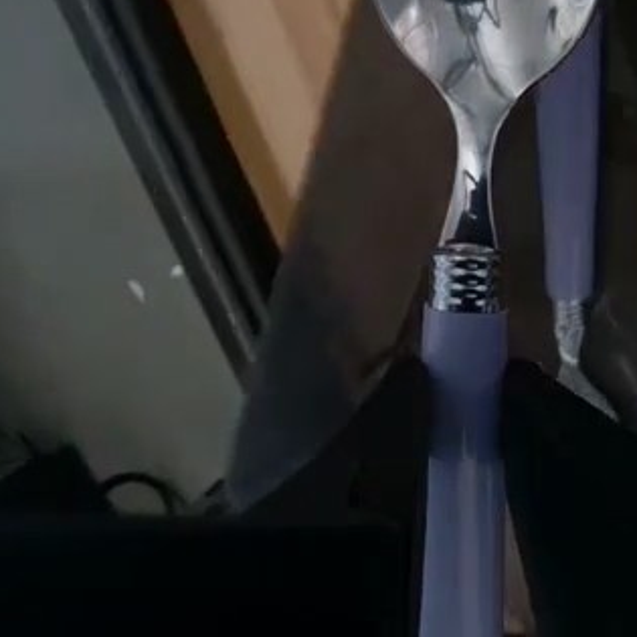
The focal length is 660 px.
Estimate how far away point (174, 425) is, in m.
1.705
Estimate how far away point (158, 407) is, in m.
1.709
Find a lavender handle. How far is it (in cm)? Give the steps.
Location: (571, 87)
Edge pixels: (541, 158), (597, 160)
Apparent size = sqrt((597 - 541)**2 + (160 - 158)**2) = 56 px
Actual size ~ 1.6 cm
Distance from the camera = focal length * actual size / apparent size = 660 * 1.6 / 56 = 18.9 cm
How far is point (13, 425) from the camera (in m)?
2.096
